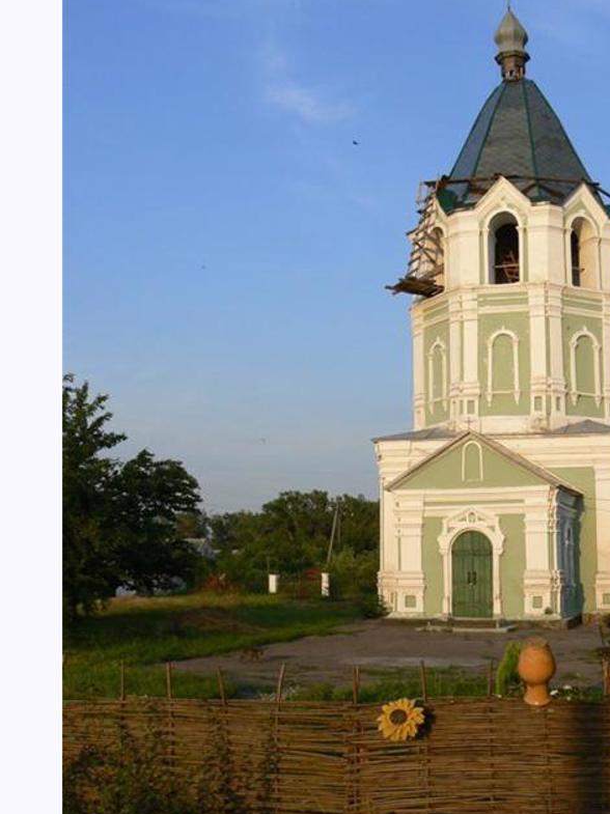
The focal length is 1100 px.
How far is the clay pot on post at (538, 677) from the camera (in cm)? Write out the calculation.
Edge pixels: (536, 639), (536, 707)
Physical span ≈ 37.2 cm
Span in pixels = 707 - 639 = 68 px
Distance from the camera = focal length · physical span / span in pixels = 1100 · 37.2 / 68 = 601.8 cm
